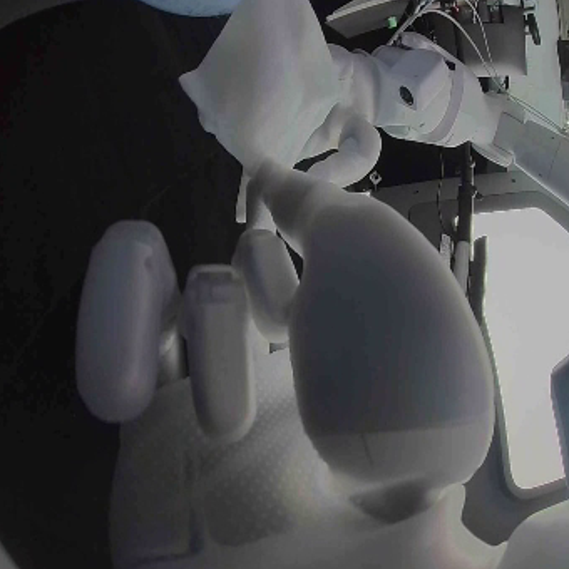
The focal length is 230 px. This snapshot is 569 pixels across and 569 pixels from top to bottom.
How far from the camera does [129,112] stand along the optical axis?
43.4cm

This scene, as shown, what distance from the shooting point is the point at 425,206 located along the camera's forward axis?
6.923 feet

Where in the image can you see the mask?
(263, 79)

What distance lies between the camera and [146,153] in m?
0.498

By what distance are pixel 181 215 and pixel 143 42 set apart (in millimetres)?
433

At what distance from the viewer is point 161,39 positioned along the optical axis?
0.455 metres

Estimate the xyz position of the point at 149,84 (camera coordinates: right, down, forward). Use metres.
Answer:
(-0.393, -0.428, 0.464)

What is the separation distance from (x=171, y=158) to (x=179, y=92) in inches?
7.02

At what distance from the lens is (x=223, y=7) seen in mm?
100

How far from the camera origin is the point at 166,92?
0.515 m

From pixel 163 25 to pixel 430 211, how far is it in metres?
2.540

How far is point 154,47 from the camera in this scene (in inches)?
17.51

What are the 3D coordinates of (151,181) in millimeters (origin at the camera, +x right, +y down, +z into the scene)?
(-364, -209, 523)

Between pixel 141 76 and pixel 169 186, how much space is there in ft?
0.889

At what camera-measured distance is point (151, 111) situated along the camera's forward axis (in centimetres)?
48.7
